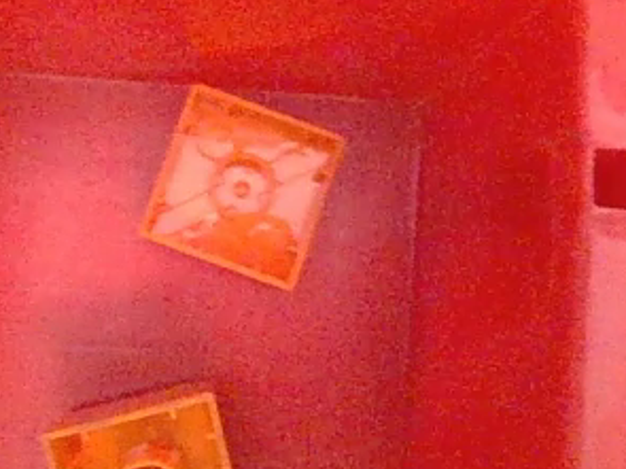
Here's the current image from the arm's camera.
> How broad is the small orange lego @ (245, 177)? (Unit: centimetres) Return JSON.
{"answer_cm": 3.2}
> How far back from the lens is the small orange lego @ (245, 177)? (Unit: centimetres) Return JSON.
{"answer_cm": 16.5}
